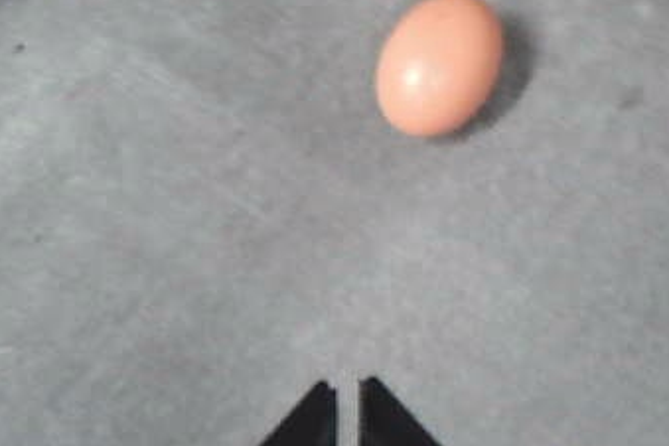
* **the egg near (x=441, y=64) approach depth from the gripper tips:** 213 mm.
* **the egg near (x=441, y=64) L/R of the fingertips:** Right.
